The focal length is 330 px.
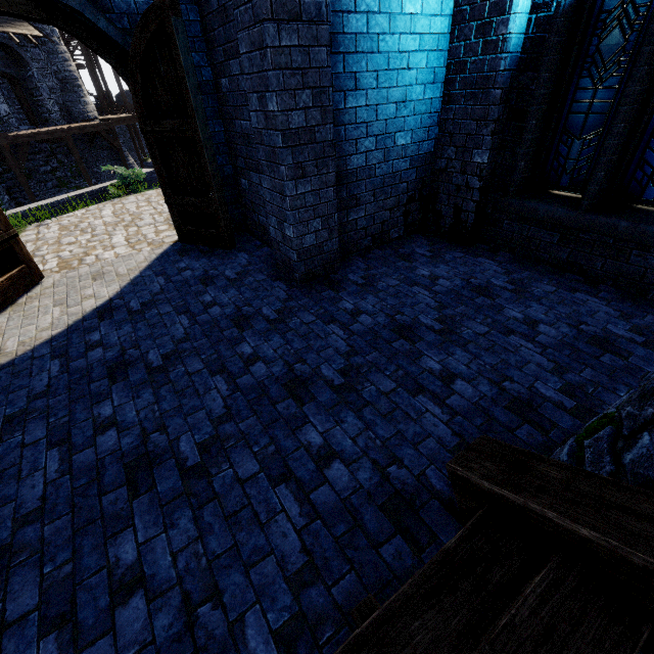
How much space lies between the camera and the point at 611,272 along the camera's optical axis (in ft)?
14.5

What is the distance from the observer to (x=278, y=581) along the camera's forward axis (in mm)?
2029

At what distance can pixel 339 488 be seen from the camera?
247 cm

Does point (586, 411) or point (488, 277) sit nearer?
point (586, 411)

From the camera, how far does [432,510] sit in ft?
7.57

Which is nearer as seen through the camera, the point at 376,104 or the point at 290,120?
the point at 290,120

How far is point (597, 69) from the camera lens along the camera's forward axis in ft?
13.3

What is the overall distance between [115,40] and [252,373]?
5.46 meters

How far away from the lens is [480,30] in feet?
14.4

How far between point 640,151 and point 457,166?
2.24 meters

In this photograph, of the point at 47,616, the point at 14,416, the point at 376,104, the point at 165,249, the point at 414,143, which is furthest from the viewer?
the point at 165,249

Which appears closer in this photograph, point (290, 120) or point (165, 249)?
point (290, 120)

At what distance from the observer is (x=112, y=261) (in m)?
6.30

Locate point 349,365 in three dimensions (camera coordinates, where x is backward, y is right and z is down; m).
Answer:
(-3.55, 0.25, 0.42)

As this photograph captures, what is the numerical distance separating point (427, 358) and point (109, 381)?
11.4ft

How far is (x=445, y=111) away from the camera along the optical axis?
5.21 meters

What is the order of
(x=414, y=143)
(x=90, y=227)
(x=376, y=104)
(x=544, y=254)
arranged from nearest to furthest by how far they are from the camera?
(x=376, y=104) < (x=544, y=254) < (x=414, y=143) < (x=90, y=227)

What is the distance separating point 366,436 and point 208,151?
509 centimetres

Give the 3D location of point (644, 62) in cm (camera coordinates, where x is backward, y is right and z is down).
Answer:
(-341, 331, -275)

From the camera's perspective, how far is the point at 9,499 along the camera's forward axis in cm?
257

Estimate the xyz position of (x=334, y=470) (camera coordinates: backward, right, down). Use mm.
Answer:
(-2592, 61, 1138)

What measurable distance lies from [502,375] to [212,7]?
625 centimetres

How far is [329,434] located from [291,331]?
1.60 metres
